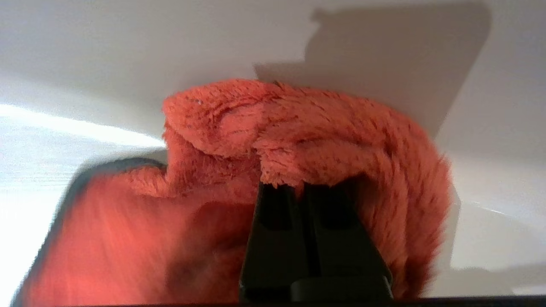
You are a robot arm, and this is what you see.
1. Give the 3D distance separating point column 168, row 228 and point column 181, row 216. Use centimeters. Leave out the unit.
0.8
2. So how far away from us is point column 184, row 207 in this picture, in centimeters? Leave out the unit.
12.4
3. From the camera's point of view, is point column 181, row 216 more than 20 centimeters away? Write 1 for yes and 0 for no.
0
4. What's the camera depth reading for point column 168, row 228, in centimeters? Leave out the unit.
12.5
